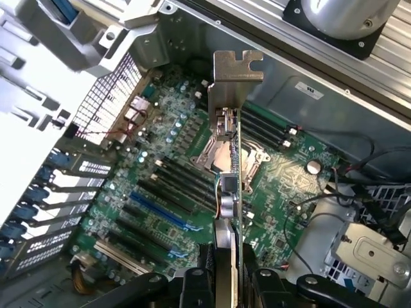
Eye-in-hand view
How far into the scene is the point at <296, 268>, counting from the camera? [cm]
~36.9 centimetres
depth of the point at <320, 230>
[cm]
~37.6 centimetres
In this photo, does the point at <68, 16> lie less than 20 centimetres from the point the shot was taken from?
No
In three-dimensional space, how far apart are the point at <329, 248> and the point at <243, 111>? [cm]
~24.2 centimetres
